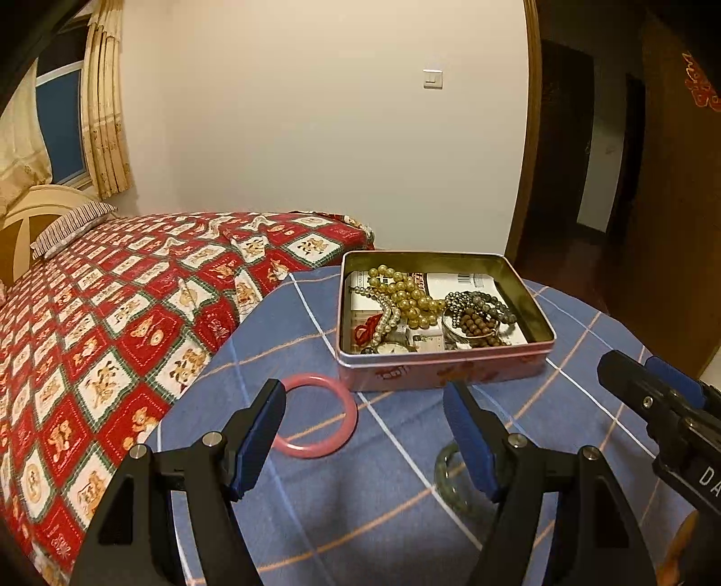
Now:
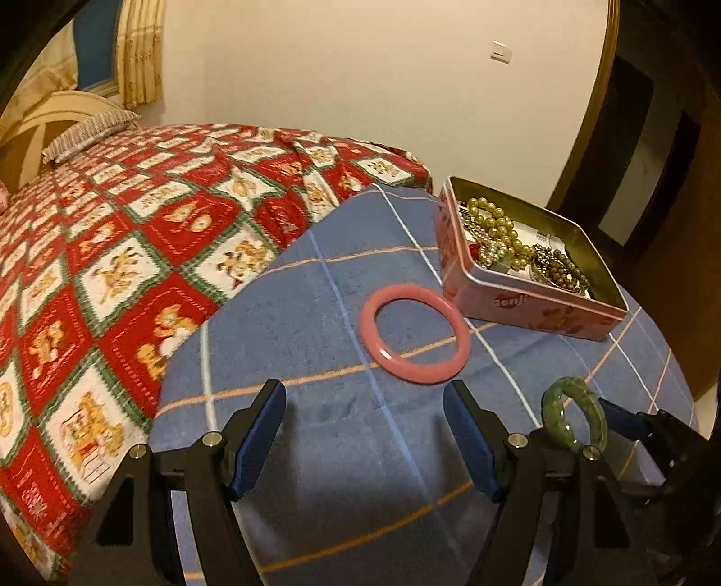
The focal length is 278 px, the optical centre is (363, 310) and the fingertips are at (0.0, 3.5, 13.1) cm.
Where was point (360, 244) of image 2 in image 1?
[268, 343]
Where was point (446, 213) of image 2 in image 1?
[340, 296]
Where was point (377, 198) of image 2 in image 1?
[290, 289]
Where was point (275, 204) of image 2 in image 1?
[210, 312]
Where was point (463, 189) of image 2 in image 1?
[372, 258]
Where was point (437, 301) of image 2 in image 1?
[328, 384]
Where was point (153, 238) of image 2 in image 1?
[124, 353]
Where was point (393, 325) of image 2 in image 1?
[291, 410]
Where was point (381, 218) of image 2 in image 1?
[290, 310]
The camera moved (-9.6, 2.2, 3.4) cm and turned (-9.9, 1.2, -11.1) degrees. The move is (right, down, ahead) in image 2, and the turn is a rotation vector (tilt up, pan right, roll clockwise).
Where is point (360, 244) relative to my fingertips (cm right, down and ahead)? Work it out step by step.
Match in image 1: (268, 343)
Lens distortion: small
Without the rotation = (268, 343) rotated by (9.9, -1.2, 11.1) degrees = (261, 276)
Parallax in x = 261 - 360 = -99 px
Pixels from centre = 261 - 363 = -102 px
Depth = (focal length * move right - pixels from centre * move ahead) / parallax = (278 * (-9.6) - (-102) * 3.4) / (-99) = (-2668.8 - (-346.8)) / (-99) = -2322 / (-99) = 23.5 cm
Right of the camera = (x - centre x) * depth / focal length = (360 - 363) * 23.5 / 278 = -0.3 cm
Down from the camera = (y - centre y) * depth / focal length = (244 - 310) * 23.5 / 278 = -5.6 cm
From the fingertips = (right, down, depth) - fingertips = (-0.3, -5.6, 23.5) - (0.0, 3.5, 13.1) = (-0.3, -9.1, 10.4) cm
Between the fingers? no
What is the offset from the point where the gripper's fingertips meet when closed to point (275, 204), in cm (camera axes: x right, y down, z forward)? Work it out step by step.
Match in image 1: (210, 312)
Lens distortion: too large to triangulate
Depth by eye: about 26.0 cm
Right of the camera: about -9.0 cm
Down from the camera: about -10.9 cm
From the fingertips = (right, down, depth) - fingertips = (-9.0, -10.9, 26.0) - (0.0, 3.5, 13.1) = (-9.0, -14.4, 12.9) cm
Between the fingers? no
